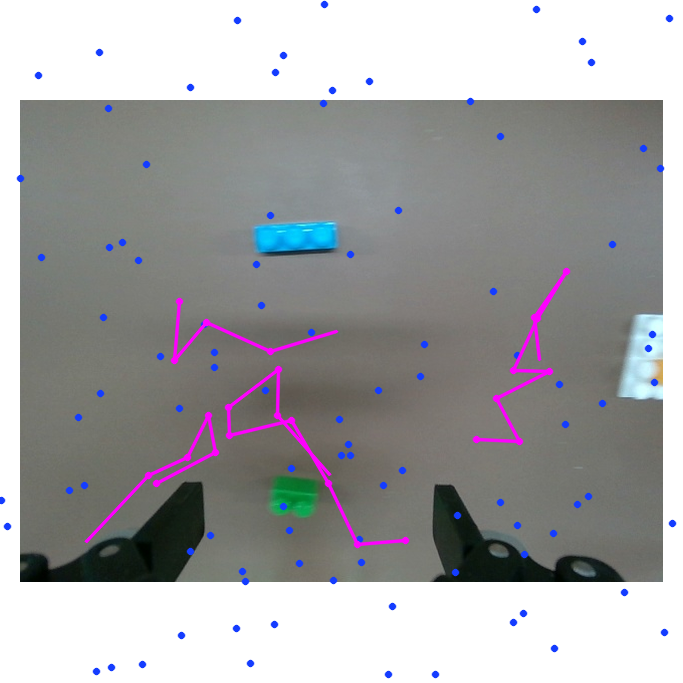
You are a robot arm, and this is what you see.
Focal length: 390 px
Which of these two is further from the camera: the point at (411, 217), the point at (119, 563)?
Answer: The point at (411, 217).
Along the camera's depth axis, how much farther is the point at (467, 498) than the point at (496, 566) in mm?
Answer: 517 millimeters.
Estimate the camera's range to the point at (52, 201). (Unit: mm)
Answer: 476 millimeters.
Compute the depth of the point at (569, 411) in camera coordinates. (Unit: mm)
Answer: 587 millimeters.
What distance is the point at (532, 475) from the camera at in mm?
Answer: 610 millimeters.
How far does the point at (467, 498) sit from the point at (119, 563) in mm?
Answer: 603 millimeters.
